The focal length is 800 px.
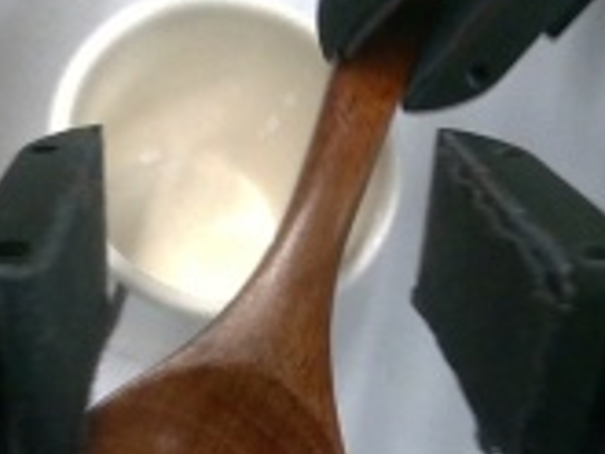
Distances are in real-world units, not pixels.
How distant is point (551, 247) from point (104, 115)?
93mm

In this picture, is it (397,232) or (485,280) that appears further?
(397,232)

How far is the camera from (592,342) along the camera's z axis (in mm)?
81

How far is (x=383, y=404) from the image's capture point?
0.675ft

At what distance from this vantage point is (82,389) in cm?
8.5

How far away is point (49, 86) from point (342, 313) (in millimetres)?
98

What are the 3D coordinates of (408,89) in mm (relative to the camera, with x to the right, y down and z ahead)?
(15, -20, 122)

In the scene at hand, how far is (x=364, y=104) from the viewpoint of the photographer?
0.12 m

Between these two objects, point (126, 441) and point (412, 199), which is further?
point (412, 199)

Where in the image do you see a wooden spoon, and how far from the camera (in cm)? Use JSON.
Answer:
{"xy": [269, 378], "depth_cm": 8.9}

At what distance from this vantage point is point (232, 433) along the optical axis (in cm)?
8.5

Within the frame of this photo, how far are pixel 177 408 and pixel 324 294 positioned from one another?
0.02 metres

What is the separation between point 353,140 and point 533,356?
0.139ft

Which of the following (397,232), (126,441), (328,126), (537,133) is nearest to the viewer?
(126,441)

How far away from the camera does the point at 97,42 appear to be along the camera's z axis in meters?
0.14

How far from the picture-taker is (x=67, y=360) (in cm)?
8.0

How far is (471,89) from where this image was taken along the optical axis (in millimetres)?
123

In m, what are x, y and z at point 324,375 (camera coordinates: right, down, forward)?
(0.002, 0.017, 0.091)

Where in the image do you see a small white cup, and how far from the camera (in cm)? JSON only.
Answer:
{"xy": [207, 166], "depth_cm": 17.5}
